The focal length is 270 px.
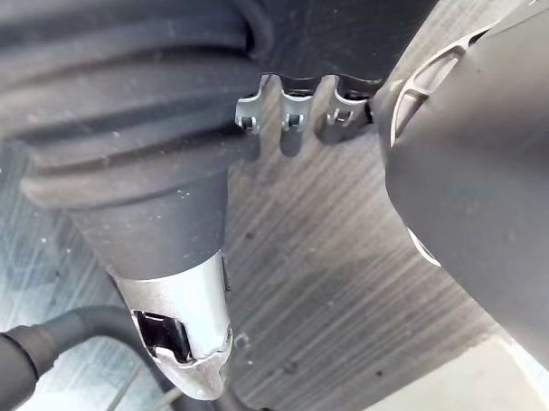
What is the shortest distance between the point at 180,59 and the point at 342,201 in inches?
23.47

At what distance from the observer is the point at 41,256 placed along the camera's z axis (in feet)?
2.816

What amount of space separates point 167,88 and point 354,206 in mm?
602

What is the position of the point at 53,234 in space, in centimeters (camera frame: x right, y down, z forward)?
(-68.7, 9.0, 82.2)

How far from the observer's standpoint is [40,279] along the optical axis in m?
0.887

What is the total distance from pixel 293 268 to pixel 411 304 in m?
0.282

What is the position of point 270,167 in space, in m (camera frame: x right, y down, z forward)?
(-0.009, -0.085, 0.624)

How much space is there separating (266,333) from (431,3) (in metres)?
0.799

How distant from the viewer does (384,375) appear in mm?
710

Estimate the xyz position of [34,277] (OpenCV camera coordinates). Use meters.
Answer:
(-0.819, 0.247, 0.891)

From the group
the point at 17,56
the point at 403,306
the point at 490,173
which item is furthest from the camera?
the point at 403,306

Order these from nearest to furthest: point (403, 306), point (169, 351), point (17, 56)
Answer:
point (17, 56) → point (169, 351) → point (403, 306)

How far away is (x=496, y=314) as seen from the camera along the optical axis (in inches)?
4.14

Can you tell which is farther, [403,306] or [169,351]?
[403,306]

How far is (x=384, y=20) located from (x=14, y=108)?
0.221 ft

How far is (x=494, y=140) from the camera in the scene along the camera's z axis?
0.104 metres

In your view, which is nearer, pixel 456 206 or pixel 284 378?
pixel 456 206

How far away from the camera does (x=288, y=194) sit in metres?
0.633

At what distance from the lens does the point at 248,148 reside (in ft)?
0.203

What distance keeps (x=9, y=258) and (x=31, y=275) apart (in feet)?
0.317

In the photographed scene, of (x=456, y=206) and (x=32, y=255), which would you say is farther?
(x=32, y=255)

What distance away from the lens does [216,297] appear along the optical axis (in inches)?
2.46

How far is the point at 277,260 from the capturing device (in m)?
0.685
